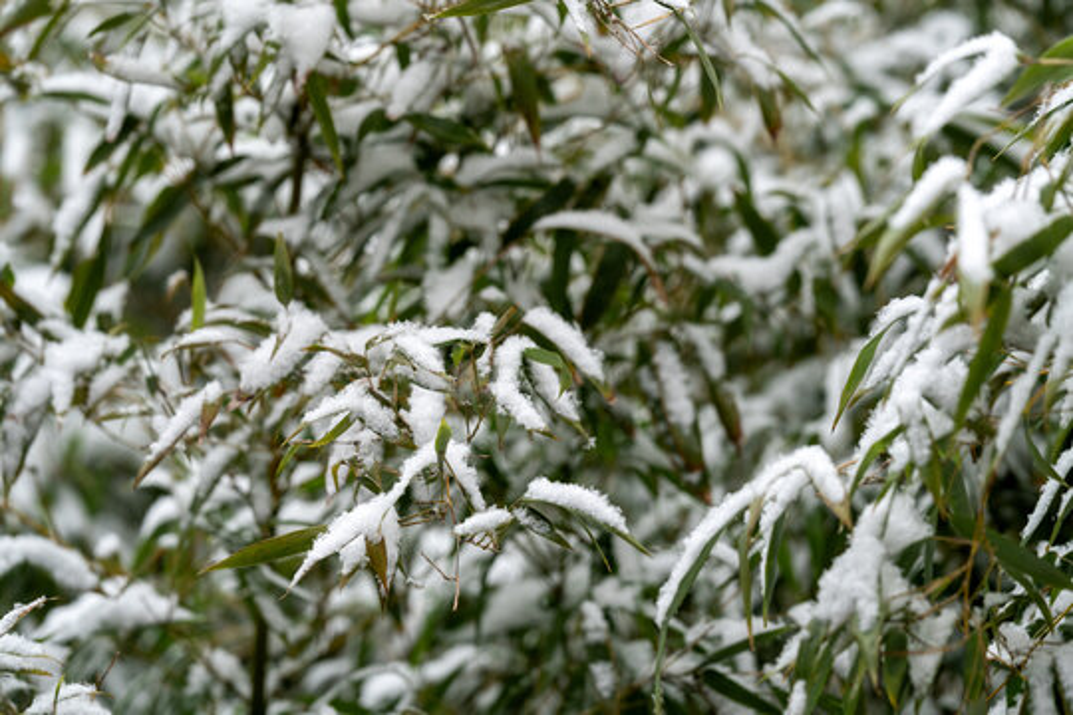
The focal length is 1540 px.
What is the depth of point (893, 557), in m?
0.924
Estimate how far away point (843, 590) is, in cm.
89.7
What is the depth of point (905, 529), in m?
0.925
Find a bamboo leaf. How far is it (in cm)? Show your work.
Pixel: (984, 354)
Opposite edges: (958, 426), (1008, 288)
Span in the image = √((1008 − 958)² + (426 − 288)²) = 147 px
Actual span ≈ 8.0 cm
Depth = focal length × actual span ÷ span in the image = 1540 × 8.0 ÷ 147 = 83.8 cm
